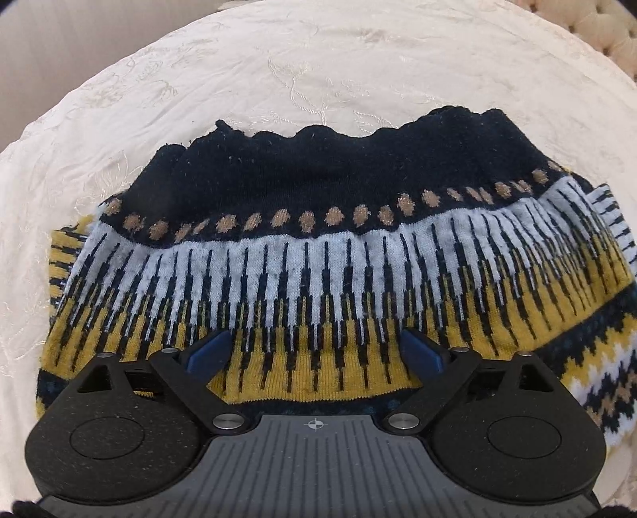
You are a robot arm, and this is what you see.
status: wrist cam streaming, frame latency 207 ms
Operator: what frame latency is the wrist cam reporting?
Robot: The wrist cam reports a frame latency of 207 ms.
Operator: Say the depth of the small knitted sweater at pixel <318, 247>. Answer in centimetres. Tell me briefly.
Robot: Roughly 12.7cm from the viewpoint.
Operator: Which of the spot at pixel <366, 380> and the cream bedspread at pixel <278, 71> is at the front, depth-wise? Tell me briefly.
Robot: Going with the spot at pixel <366, 380>.
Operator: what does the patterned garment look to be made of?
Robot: It looks like knitted yarn with some glittery thread in the brown dots.
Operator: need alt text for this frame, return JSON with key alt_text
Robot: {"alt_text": "Black gripper in front of a patterned knit garment lying on a cream bedspread"}
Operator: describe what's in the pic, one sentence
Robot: A gripper with two blue-tipped fingers is at a knitted garment in navy, pale grey and mustard, spread out on a cream bed cover.
